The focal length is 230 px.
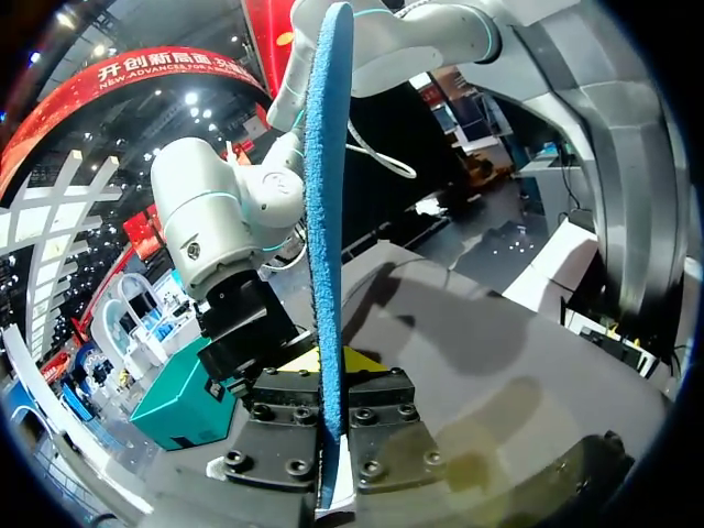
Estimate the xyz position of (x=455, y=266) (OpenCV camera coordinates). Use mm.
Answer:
(977, 42, 1843)

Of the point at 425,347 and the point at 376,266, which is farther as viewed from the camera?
the point at 376,266

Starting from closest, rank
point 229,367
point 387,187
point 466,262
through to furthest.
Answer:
point 229,367 < point 466,262 < point 387,187

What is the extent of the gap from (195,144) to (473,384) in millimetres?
459

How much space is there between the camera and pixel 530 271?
56.6 cm

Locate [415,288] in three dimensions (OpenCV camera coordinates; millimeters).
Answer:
(168, 62, 518)

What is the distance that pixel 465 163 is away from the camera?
10.406ft

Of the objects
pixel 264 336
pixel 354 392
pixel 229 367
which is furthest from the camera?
pixel 264 336

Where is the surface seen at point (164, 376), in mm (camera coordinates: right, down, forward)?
(-594, 384, 535)

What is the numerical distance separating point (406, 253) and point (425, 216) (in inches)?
104.86

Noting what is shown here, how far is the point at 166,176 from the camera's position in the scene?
0.19m

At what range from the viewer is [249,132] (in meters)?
5.65

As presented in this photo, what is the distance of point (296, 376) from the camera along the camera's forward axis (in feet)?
0.29

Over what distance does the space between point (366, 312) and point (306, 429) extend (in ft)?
1.63

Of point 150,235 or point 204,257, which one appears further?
point 150,235

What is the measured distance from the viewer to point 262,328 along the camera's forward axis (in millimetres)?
167

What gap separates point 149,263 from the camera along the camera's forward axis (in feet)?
15.70

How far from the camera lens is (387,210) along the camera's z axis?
2394 mm

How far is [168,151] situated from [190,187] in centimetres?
7.5

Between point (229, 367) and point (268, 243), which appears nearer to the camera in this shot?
point (229, 367)

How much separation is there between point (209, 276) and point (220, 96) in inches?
249.73

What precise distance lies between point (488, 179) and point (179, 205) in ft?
12.09

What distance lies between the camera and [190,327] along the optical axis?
4173 millimetres
